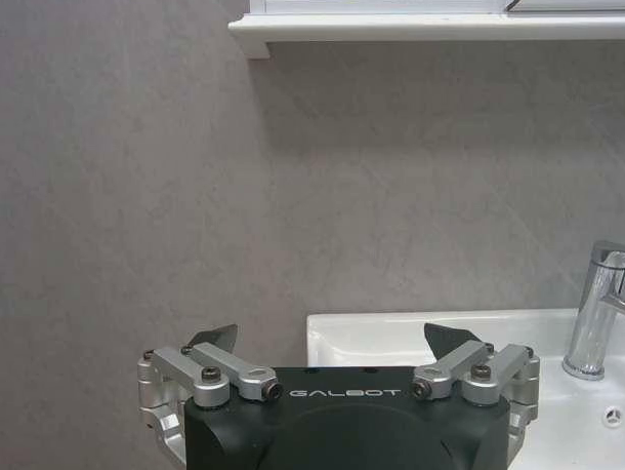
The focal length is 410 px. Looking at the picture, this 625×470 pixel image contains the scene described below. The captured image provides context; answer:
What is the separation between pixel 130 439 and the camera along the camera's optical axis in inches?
26.36

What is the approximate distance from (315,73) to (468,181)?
264 millimetres

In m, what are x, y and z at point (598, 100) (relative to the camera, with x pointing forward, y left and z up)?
(0.554, -0.396, 0.186)

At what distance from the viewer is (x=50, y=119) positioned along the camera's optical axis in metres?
0.554

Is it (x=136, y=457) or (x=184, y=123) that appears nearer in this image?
(x=184, y=123)

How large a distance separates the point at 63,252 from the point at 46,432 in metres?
0.320

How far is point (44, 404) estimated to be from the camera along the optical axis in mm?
653

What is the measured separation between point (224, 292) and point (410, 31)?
16.84 inches

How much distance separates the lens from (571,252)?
1.983 ft

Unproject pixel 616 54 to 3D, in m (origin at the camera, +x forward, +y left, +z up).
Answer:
(0.541, -0.409, 0.242)

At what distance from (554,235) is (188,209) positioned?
54.4 centimetres

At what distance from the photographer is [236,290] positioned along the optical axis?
612mm

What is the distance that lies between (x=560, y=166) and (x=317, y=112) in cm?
35.7

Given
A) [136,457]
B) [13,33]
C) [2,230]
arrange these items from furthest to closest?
1. [136,457]
2. [2,230]
3. [13,33]

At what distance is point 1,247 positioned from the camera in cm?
59.4

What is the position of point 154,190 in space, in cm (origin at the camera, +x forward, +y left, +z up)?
(57.7, 22.7, 6.4)

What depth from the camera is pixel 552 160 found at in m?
0.572

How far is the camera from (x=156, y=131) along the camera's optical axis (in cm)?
55.9

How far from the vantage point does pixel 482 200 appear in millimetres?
584

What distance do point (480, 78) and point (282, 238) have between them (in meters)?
0.351

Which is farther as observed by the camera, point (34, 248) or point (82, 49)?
point (34, 248)

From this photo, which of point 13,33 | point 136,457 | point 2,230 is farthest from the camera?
point 136,457

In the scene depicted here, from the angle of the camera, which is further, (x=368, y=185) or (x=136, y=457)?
(x=136, y=457)
